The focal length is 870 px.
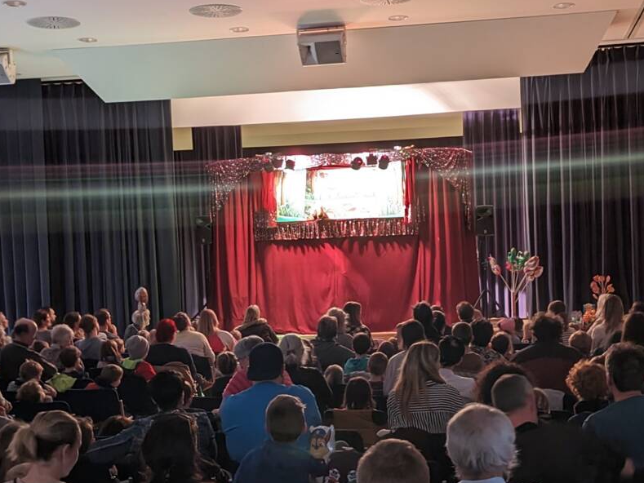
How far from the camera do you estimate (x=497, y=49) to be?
953 centimetres

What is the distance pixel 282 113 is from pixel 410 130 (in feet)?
7.46

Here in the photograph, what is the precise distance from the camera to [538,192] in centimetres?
1127

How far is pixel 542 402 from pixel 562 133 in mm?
7690

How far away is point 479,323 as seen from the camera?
5.87 metres

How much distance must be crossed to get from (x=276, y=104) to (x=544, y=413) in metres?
8.64

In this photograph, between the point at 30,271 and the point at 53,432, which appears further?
the point at 30,271

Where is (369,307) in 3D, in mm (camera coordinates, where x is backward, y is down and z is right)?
(-13166, 993, 716)

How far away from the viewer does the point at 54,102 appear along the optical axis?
1160 cm

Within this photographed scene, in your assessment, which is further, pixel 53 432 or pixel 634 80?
pixel 634 80

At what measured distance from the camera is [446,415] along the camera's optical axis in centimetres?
402

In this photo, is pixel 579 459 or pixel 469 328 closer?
pixel 579 459

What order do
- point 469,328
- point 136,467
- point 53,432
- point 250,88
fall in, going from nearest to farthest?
point 53,432
point 136,467
point 469,328
point 250,88

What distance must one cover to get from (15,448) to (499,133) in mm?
10162

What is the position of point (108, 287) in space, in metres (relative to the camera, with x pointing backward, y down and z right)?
(-11.65, 0.62, -2.85)

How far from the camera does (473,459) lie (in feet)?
8.11

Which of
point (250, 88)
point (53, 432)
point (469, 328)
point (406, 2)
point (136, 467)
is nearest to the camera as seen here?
point (53, 432)

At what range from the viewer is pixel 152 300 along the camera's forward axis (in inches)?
459

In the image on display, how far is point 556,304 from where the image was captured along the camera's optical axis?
7.60 meters

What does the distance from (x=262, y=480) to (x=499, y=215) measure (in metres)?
9.71

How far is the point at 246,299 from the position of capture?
1330cm

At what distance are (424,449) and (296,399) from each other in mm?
697

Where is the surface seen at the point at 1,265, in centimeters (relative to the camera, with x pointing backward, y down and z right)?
(-1139, 32, -420)
